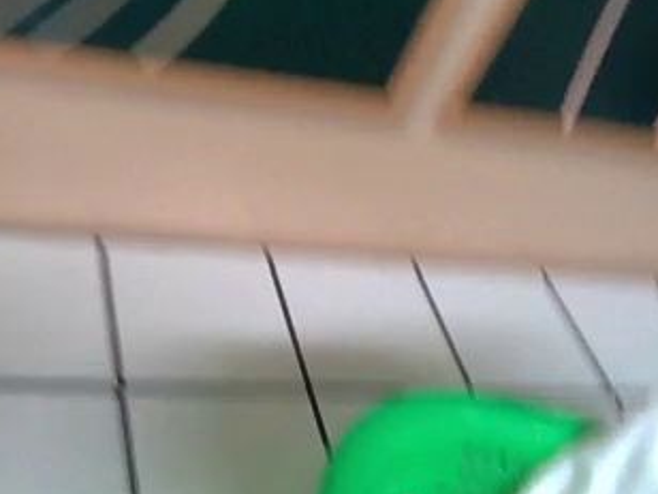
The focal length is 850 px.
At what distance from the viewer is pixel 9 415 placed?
0.35 m

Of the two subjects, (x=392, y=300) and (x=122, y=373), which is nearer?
(x=122, y=373)

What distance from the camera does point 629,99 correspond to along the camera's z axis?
1.642 ft

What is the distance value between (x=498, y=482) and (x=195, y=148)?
8.47 inches

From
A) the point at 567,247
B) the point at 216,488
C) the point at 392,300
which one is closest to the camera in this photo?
the point at 216,488

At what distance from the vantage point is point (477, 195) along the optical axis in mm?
519

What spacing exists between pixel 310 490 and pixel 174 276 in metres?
0.14

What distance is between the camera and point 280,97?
42.6cm

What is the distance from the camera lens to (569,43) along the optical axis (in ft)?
1.50

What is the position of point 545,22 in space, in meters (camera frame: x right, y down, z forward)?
(0.107, -0.112, 0.443)

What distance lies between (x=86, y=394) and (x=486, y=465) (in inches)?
7.00

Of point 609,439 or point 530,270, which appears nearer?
point 609,439

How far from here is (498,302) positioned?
54.8 cm

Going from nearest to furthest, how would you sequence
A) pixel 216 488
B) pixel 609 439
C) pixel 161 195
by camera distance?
pixel 609 439 < pixel 216 488 < pixel 161 195

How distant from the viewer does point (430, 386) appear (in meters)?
0.47

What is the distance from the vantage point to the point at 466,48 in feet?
1.44

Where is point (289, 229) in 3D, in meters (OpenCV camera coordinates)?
(-0.024, -0.010, 0.493)

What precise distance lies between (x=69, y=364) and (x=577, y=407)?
291 mm

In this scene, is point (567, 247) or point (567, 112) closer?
point (567, 112)

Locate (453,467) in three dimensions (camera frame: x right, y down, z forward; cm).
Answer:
(4.8, 8.7, 33.9)

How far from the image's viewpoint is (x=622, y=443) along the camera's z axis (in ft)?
1.08

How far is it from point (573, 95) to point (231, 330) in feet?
0.74

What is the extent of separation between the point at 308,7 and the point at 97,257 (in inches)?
6.67
